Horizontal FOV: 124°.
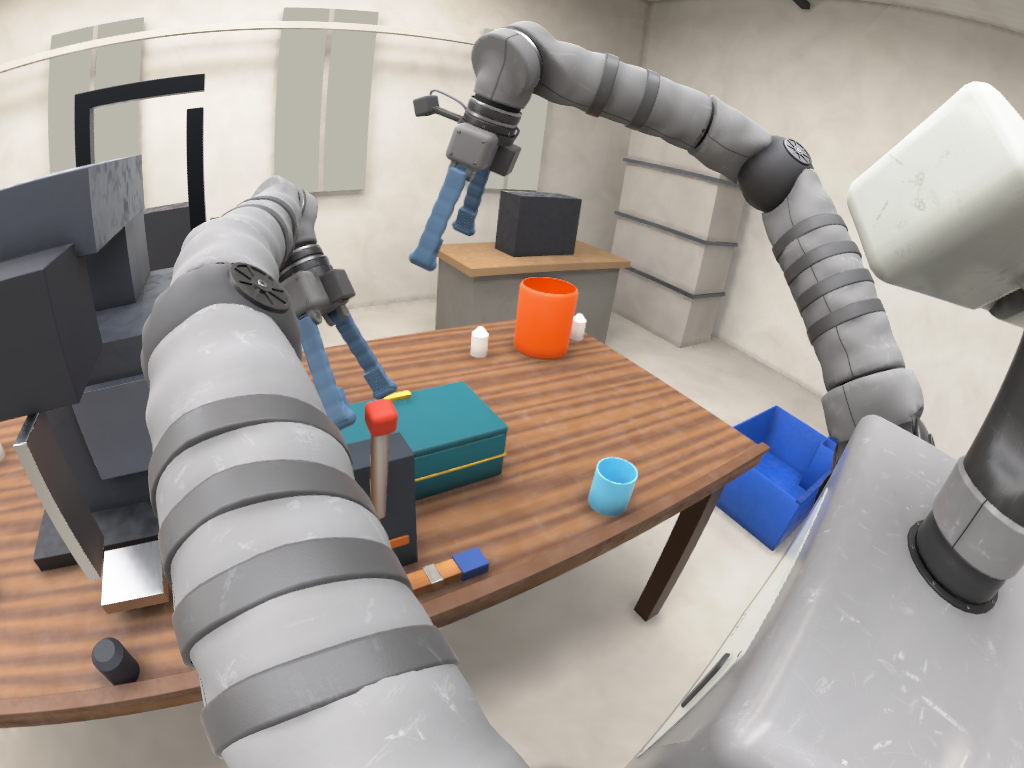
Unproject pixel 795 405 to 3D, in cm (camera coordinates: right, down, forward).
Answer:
(213.4, 16.2, 313.1)

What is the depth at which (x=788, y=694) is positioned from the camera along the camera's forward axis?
11.2cm

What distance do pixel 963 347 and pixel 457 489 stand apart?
349.5 centimetres

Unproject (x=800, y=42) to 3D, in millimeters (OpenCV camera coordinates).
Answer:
(2324, -2751, 2614)

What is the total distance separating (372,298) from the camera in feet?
12.579

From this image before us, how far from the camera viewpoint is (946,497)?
0.152 m

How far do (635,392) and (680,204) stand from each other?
271.8cm

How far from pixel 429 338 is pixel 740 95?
3.682 meters

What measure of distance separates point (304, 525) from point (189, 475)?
0.050 m

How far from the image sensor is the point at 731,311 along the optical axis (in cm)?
393.1

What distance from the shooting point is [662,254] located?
3730mm

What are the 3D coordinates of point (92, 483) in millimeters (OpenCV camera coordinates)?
(-785, 186, 628)

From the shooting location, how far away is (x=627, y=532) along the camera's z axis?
2.868 ft

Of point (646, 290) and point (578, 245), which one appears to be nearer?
point (578, 245)

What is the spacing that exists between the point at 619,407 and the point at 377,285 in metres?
3.018

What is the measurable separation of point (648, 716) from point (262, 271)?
61.58 inches

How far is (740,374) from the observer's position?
348.5 cm

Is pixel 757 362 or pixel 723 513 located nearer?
pixel 723 513

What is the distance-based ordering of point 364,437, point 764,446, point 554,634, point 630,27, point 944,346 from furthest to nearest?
point 630,27 > point 944,346 > point 554,634 > point 764,446 > point 364,437

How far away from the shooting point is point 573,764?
41.16 inches

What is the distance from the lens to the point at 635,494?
0.980 meters

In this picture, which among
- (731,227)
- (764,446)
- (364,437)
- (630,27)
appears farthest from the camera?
(630,27)

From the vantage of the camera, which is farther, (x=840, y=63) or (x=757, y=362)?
(x=757, y=362)
